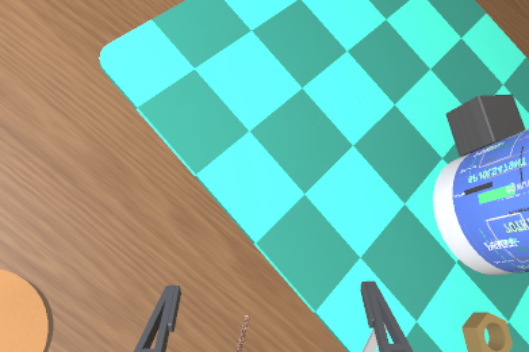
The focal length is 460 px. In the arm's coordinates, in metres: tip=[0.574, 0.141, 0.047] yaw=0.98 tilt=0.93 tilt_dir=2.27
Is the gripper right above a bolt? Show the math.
Bolt: at (238, 351)
Where the gripper would land if lowered straight down: (234, 292)
Error right in the picture ≈ 0.001 m
Error up in the picture ≈ -0.022 m
Picture right, in the arm's axes = (cos(yaw), sin(yaw)) = (cos(0.98), sin(0.98)) = (0.557, 0.830)
Picture up, in the arm's axes = (-sin(yaw), cos(yaw)) = (-0.830, 0.557)
Move = error right × picture right + error up × picture up = 0.001 × (0.557, 0.830) + (-0.022) × (-0.830, 0.557) = (0.019, -0.011) m
New position = tip + move = (0.574, 0.141) + (0.019, -0.011) = (0.593, 0.130) m
Distance to move = √(0.019² + (-0.011)²) = 0.022 m
Lined up (within 0.02 m)? 0.022 ≥ 0.02, so no
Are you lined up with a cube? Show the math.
Cube: at (485, 122)
Where the gripper would land if lowered straight down: (234, 292)
Error right in the picture ≈ 0.130 m
Error up in the picture ≈ 0.085 m
Picture right, in the arm's axes = (cos(yaw), sin(yaw)) = (cos(0.98), sin(0.98)) = (0.557, 0.830)
Picture up, in the arm's axes = (-sin(yaw), cos(yaw)) = (-0.830, 0.557)
Move = error right × picture right + error up × picture up = 0.130 × (0.557, 0.830) + 0.085 × (-0.830, 0.557) = (0.002, 0.155) m
New position = tip + move = (0.574, 0.141) + (0.002, 0.155) = (0.576, 0.296) m
Distance to move = √(0.002² + 0.155²) = 0.155 m
Lined up (within 0.02 m)? 0.155 ≥ 0.02, so no
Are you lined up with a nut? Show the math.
Nut: at (494, 336)
Where the gripper would land if lowered straight down: (234, 292)
Error right in the picture ≈ 0.132 m
Error up in the picture ≈ -0.021 m
Picture right, in the arm's axes = (cos(yaw), sin(yaw)) = (cos(0.98), sin(0.98)) = (0.557, 0.830)
Picture up, in the arm's axes = (-sin(yaw), cos(yaw)) = (-0.830, 0.557)
Move = error right × picture right + error up × picture up = 0.132 × (0.557, 0.830) + (-0.021) × (-0.830, 0.557) = (0.091, 0.098) m
New position = tip + move = (0.574, 0.141) + (0.091, 0.098) = (0.665, 0.239) m
Distance to move = √(0.091² + 0.098²) = 0.134 m
Lined up (within 0.02 m)? 0.134 ≥ 0.02, so no
